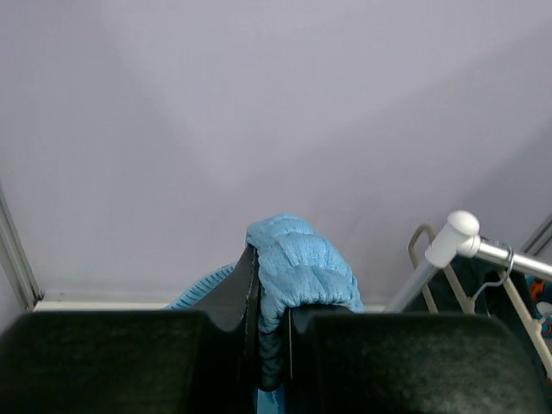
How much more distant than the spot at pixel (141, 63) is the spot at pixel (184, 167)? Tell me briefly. The spot at pixel (184, 167) sits 113 mm further back.
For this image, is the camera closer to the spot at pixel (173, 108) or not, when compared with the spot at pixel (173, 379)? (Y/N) N
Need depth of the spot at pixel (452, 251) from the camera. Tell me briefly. Roughly 343 mm.
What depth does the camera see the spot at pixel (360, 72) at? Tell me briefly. It's about 538 mm away.
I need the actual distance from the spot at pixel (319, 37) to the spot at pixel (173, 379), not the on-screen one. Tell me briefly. 542 mm
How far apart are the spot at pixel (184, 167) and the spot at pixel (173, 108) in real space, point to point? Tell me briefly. ~110 mm
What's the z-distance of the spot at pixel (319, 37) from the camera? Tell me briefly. It's roughly 497 mm from the lens.
